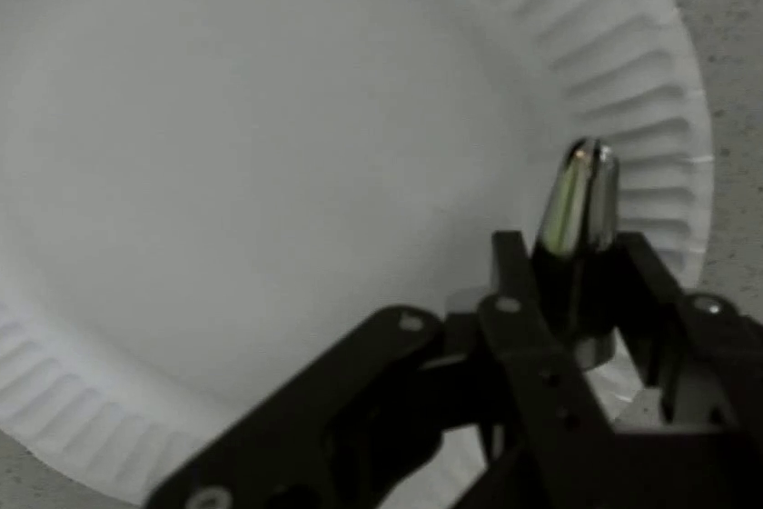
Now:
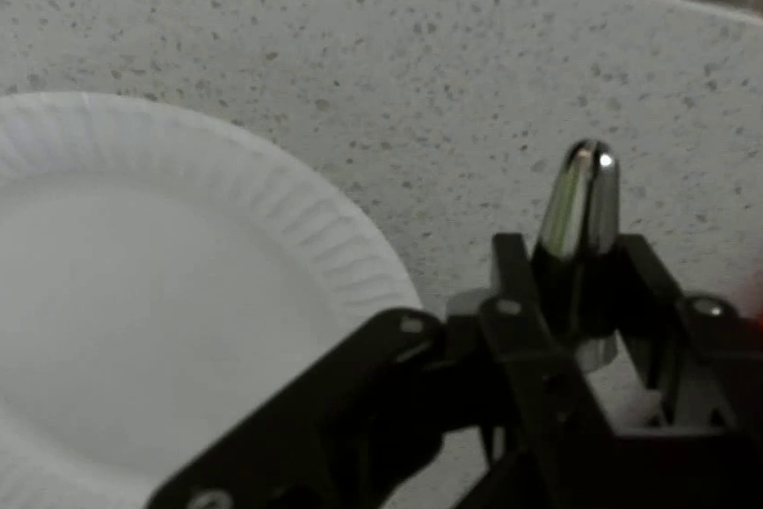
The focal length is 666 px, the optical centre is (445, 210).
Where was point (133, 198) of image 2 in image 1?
out of view
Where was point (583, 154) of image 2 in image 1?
moved
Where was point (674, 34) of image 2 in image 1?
out of view
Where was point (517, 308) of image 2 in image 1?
on the gripper
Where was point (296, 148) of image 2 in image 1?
out of view
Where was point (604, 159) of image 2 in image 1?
moved
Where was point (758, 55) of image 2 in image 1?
out of view
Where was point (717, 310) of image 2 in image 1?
on the gripper
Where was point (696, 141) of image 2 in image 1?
out of view
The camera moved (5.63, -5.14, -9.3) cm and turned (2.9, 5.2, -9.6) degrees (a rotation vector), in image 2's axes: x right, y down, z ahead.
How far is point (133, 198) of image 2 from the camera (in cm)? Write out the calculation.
Same point in image 1: out of view, so can't triangulate
Depth ≈ 23.5 cm
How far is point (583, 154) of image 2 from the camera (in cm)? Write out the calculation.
Same point in image 1: it moved, so can't triangulate
Depth ≈ 15.3 cm
